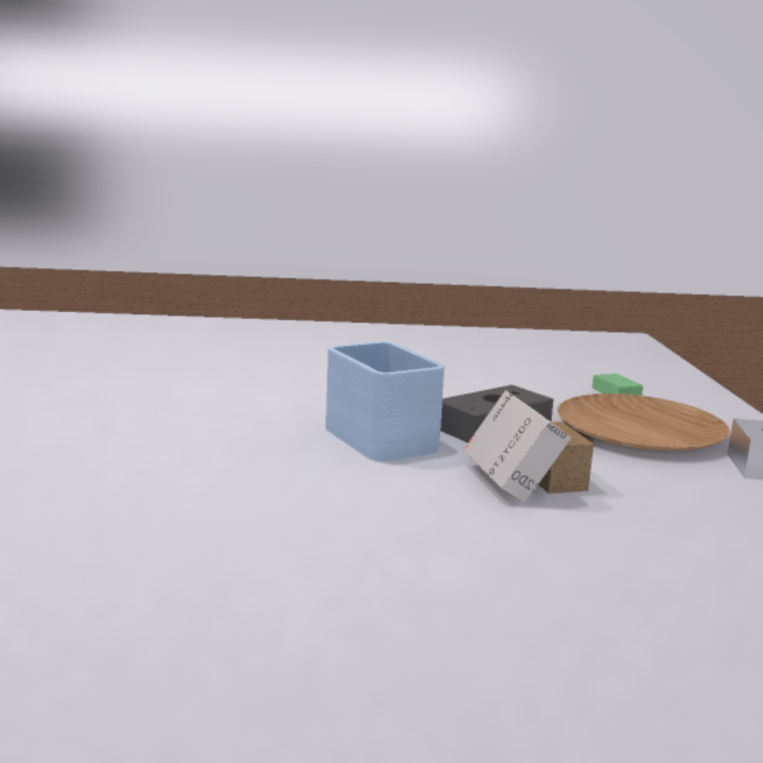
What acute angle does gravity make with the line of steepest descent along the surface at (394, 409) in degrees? 0°
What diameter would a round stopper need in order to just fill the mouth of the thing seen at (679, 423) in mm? 179 millimetres
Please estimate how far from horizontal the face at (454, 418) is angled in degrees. 90°
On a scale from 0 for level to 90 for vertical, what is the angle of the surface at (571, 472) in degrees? 90°
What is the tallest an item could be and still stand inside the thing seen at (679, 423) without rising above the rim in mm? 12 millimetres
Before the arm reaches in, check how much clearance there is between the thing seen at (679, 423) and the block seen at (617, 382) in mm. 20 millimetres
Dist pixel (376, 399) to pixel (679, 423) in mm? 380 millimetres
